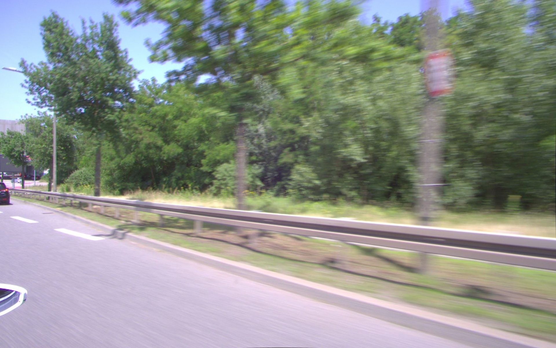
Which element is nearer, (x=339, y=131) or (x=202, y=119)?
(x=339, y=131)

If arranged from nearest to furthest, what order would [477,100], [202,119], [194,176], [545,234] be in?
[545,234]
[477,100]
[202,119]
[194,176]

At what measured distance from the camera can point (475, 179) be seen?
8858 millimetres

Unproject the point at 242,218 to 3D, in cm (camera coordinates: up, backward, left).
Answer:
(-72, -547, 69)

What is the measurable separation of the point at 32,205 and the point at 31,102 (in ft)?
27.9

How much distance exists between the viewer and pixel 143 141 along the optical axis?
20795mm

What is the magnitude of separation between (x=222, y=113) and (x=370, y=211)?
6046 mm

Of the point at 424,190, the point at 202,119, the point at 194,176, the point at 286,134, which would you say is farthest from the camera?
the point at 194,176

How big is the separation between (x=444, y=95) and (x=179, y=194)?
1778 cm

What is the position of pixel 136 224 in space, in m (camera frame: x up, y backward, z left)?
(-1.37, -9.08, 4.52)

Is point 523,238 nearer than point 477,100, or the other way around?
point 523,238

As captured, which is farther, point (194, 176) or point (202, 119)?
point (194, 176)

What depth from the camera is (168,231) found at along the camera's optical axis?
760 cm

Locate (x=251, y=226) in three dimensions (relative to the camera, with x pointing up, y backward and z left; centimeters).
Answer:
(-83, -522, 49)

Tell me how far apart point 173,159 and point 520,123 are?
21841mm

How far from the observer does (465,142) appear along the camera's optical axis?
1042 centimetres

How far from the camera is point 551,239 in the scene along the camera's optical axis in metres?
5.89

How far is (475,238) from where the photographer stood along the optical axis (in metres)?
6.48

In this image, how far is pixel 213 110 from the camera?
6769 mm

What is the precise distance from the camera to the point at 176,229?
7938mm

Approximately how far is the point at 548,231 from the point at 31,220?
1666cm

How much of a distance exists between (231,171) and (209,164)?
9.51ft

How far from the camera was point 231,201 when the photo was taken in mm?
13913
